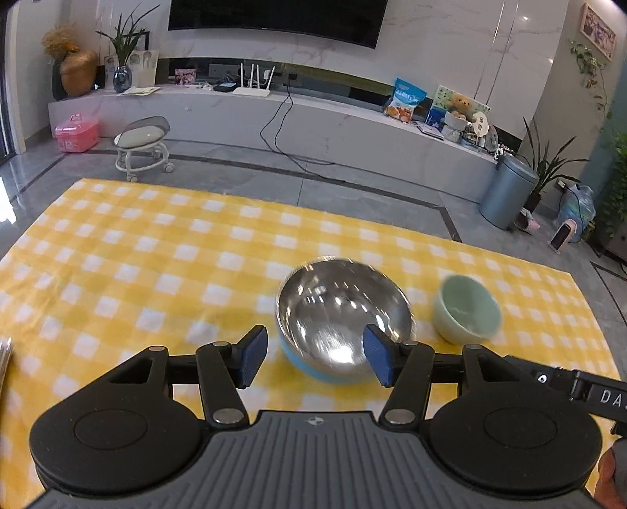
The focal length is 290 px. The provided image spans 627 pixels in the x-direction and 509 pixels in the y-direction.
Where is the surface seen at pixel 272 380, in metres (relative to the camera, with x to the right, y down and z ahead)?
(-0.041, 0.116, 0.268)

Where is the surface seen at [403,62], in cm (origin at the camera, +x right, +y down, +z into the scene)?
(52.7, -117.1, 137.9)

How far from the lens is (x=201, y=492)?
0.035m

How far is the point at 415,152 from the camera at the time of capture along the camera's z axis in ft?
4.987

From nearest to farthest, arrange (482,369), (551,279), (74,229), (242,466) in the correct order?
(242,466)
(482,369)
(74,229)
(551,279)

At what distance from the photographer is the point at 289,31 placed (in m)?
1.232

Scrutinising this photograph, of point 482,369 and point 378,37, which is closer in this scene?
point 482,369

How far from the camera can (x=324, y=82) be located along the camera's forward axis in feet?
4.993

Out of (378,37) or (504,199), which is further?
(504,199)

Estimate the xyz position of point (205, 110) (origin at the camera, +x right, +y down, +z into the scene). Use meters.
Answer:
(-0.611, -0.851, 1.417)

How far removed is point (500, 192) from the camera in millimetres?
1447

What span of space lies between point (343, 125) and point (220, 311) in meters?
1.415

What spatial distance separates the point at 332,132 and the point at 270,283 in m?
1.355

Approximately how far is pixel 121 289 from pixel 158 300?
2.23 inches

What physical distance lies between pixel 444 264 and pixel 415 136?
127.4 cm

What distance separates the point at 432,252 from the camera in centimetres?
47.1

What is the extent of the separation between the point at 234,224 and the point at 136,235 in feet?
0.499

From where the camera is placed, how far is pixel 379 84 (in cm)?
149.8

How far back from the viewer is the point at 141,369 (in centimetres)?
7.9

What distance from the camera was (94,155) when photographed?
1.340 metres

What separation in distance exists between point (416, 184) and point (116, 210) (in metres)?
1.614

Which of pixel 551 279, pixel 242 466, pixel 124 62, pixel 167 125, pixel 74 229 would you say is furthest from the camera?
pixel 124 62
